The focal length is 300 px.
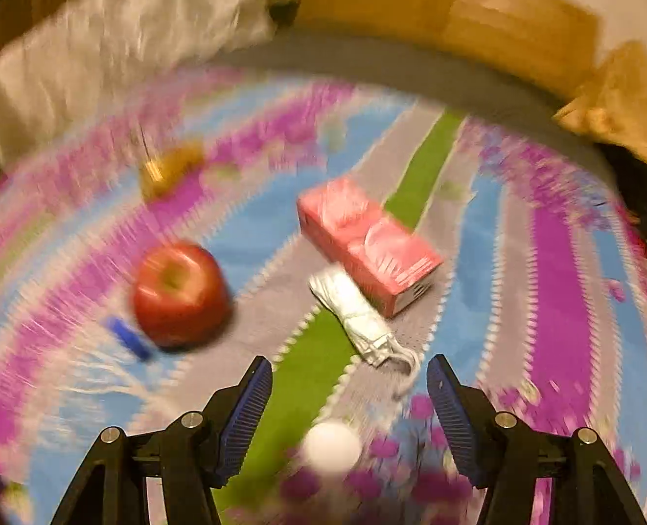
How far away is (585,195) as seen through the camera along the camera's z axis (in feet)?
1.27

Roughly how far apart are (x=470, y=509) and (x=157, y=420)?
9.08 inches

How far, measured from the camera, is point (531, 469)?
47 millimetres

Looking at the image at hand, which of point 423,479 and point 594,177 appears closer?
point 423,479

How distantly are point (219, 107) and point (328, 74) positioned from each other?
295 mm

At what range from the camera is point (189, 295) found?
0.20 meters

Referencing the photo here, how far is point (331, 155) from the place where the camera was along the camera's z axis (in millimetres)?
396

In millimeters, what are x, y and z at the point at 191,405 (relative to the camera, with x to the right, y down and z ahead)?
(-98, 102, 187)

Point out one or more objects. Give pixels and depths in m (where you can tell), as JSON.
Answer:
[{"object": "pink carton", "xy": [367, 241], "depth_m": 0.249}, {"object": "loose cord", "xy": [355, 317]}, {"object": "gold foil wrapper", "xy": [169, 170], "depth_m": 0.326}, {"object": "striped floral bedsheet", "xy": [561, 292], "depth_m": 0.249}, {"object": "small white ball", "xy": [332, 446], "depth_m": 0.168}, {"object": "red apple", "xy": [181, 292], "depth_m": 0.193}]

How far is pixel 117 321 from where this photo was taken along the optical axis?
201 mm

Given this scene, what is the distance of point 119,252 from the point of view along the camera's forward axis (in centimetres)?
27.8

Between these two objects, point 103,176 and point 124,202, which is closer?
point 124,202

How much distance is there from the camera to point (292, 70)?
665 mm

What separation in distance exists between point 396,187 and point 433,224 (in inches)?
2.86

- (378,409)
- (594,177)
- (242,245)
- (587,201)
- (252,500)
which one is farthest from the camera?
(594,177)

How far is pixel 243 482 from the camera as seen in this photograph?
0.15 meters

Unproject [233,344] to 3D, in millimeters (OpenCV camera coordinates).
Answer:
(-71, 63, 223)

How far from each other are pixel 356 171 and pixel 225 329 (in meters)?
0.25
